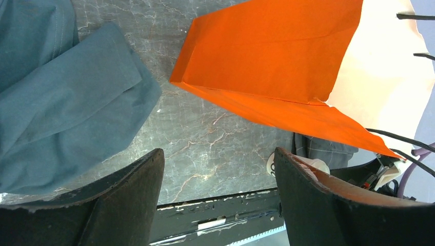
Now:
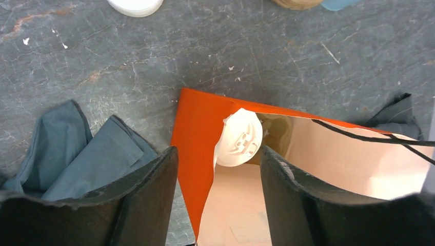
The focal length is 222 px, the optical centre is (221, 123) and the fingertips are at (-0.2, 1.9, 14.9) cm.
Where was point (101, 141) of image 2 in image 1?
[97, 44]
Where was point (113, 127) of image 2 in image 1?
[114, 34]
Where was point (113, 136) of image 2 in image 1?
[112, 44]
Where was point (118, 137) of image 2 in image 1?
[117, 49]
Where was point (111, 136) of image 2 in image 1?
[110, 43]
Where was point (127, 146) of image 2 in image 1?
[125, 65]
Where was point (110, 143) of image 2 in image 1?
[107, 52]
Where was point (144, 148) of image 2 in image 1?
[144, 74]
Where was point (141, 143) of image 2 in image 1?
[141, 67]
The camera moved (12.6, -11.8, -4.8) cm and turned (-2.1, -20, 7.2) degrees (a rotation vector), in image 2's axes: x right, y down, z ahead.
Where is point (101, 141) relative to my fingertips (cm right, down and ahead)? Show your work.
Match in image 1: (97, 44)
Lens distortion: small
Without the rotation = (97, 44) rotated by (2.1, 20, -7.2) degrees = (176, 55)
Disparity in y = 55 - 141 = -86 px
Pixels from centre = 55 - 123 = -68 px
Depth = (focal length × move down - pixels from centre × move ahead) / disparity = (222 × (-11.8) - (-68) × (-4.8)) / (-86) = (-2619.6 - 326.4) / (-86) = -2946 / (-86) = 34.3 cm
Right of the camera = (x - centre x) × depth / focal length = (101 - 221) × 34.3 / 222 = -18.5 cm
Down from the camera = (y - centre y) × depth / focal length = (141 - 123) × 34.3 / 222 = 2.8 cm
From the fingertips = (right, down, depth) - fingertips = (-18.5, 2.8, 34.3) - (-0.2, 1.9, 14.9) = (-18.3, 0.9, 19.4) cm
Between the fingers? no
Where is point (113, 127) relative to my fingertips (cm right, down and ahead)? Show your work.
Match in image 1: (114, 34)
Lens distortion: small
Without the rotation = (114, 34) rotated by (2.1, 20, -7.2) degrees = (188, 42)
Disparity in y = 42 - 127 = -85 px
Pixels from centre = 42 - 123 = -81 px
Depth = (focal length × move down - pixels from centre × move ahead) / disparity = (222 × (-11.8) - (-81) × (-4.8)) / (-85) = (-2619.6 - 388.8) / (-85) = -3008.4 / (-85) = 35.4 cm
Right of the camera = (x - centre x) × depth / focal length = (113 - 221) × 35.4 / 222 = -17.2 cm
Down from the camera = (y - centre y) × depth / focal length = (127 - 123) × 35.4 / 222 = 0.6 cm
From the fingertips = (right, down, depth) - fingertips = (-17.2, 0.6, 35.4) - (-0.2, 1.9, 14.9) = (-17.0, -1.3, 20.5) cm
Between the fingers? no
